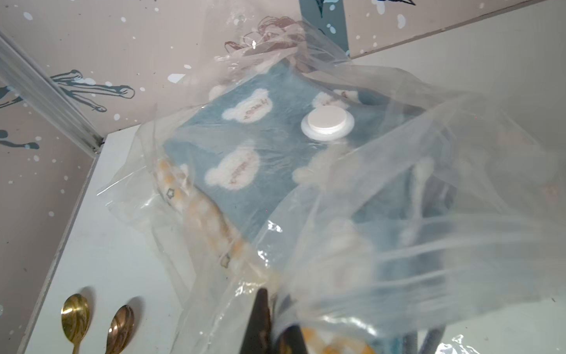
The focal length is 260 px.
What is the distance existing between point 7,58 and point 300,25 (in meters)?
0.55

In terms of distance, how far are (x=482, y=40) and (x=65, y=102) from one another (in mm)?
846

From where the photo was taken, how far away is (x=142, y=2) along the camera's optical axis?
434 mm

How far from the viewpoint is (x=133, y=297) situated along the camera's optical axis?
1.206 ft

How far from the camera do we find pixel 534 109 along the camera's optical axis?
38.4 cm

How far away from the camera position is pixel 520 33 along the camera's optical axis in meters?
0.47

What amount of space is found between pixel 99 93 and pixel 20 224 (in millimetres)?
275

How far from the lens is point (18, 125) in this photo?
46.3 centimetres

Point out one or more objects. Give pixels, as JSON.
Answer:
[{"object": "crinkly vacuum bag", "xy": [484, 183]}]

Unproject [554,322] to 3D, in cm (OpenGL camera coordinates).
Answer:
(25.0, -12.4, -27.2)

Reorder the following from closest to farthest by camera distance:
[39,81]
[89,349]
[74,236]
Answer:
[89,349]
[74,236]
[39,81]

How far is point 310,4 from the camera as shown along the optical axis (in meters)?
0.49

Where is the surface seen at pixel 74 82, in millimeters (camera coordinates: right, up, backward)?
(-444, 188, -517)

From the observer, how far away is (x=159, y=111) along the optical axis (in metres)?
0.59

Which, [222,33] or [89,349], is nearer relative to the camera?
[89,349]

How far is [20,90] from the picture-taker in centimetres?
46.5

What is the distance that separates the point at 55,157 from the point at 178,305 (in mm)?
432

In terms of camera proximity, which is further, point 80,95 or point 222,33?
point 80,95
